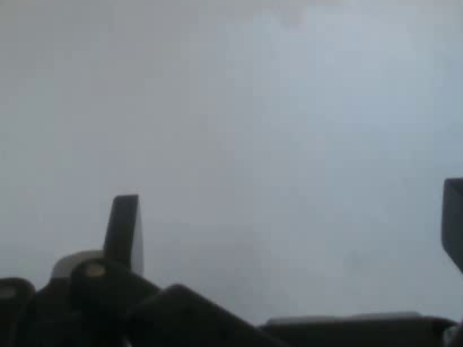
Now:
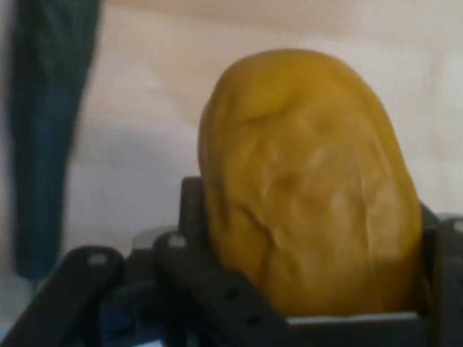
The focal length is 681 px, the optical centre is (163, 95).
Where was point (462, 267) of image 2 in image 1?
on the gripper
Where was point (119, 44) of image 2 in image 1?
out of view
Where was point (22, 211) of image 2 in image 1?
out of view
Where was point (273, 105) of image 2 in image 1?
out of view
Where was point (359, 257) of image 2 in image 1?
out of view
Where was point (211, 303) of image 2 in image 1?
on the gripper
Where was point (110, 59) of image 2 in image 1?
out of view
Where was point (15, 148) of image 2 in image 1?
out of view
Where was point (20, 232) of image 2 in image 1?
out of view
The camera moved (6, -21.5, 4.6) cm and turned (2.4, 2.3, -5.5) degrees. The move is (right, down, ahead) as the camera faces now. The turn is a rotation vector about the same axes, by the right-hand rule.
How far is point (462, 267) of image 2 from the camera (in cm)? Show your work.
Match in image 1: it moves with the camera, so can't triangulate
Estimated depth ≈ 11.7 cm
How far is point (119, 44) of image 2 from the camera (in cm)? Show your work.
Match in image 1: out of view, so can't triangulate
Estimated depth ≈ 29.5 cm
